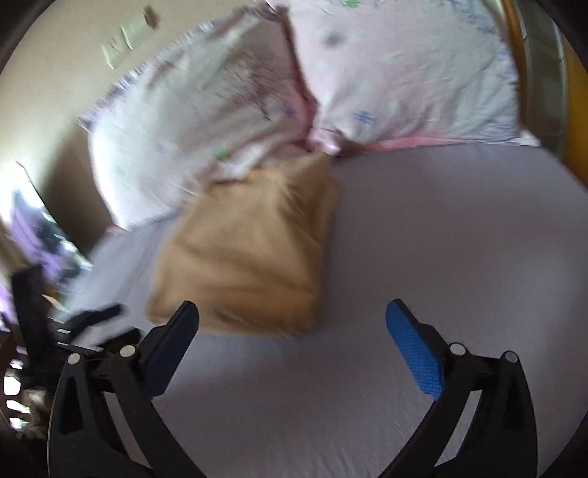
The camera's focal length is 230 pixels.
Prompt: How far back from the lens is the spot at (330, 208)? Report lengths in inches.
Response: ~10 inches.

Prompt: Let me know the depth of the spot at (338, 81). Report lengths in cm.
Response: ~25 centimetres.

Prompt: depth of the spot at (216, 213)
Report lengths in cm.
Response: ~26 centimetres.

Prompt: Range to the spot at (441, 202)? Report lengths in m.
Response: ~0.21 metres.

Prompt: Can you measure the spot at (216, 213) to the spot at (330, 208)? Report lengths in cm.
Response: ~13 centimetres.

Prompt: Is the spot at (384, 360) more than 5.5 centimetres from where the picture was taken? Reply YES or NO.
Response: YES.

